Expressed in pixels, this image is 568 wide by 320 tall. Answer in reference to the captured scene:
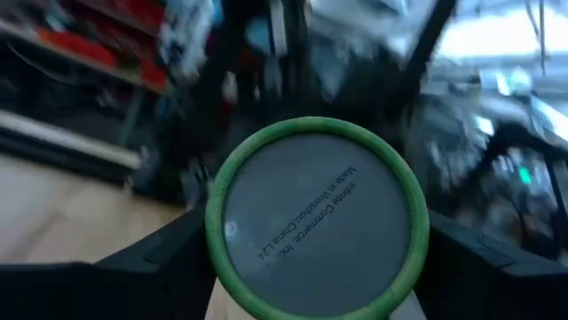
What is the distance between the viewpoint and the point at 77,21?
2.675 metres

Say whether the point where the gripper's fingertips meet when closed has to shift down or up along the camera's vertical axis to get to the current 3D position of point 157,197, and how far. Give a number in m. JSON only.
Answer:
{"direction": "down", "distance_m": 0.042}

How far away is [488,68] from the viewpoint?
7.462 feet

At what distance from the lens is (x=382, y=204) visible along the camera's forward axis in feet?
0.268

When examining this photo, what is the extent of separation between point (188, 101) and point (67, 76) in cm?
310.6

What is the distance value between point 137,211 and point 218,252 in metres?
0.441

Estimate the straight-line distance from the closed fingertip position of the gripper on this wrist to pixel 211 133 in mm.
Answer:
421

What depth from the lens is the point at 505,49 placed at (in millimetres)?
2235

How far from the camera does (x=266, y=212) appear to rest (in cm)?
8.3

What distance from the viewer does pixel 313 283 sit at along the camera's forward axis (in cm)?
7.5

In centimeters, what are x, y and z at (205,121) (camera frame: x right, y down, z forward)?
(-13.6, -7.0, 48.3)

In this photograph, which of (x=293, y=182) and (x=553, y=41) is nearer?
(x=293, y=182)

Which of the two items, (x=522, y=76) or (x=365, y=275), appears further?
(x=522, y=76)

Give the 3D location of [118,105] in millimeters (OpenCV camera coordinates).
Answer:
(-1717, -588, 2920)

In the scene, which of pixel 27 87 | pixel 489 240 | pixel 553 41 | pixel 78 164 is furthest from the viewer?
pixel 27 87

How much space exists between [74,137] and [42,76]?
9.650 feet

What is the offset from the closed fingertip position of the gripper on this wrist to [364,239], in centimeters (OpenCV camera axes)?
(1.1, 0.2, -3.1)

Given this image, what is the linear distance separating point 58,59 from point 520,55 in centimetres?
396.4

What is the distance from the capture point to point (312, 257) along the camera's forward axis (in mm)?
78

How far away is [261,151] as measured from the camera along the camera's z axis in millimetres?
90

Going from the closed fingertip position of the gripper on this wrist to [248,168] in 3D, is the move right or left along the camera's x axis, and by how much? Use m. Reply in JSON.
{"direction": "left", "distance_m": 0.022}

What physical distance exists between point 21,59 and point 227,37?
331.1cm

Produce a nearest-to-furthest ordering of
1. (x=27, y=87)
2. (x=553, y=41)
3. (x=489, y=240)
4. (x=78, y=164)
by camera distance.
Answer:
(x=489, y=240) → (x=78, y=164) → (x=553, y=41) → (x=27, y=87)

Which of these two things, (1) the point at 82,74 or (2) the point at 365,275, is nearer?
(2) the point at 365,275

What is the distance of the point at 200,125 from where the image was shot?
0.484 m

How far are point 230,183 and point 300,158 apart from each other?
0.023 meters

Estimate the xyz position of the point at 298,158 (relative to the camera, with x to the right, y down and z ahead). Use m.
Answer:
(0.004, -0.001, 0.089)
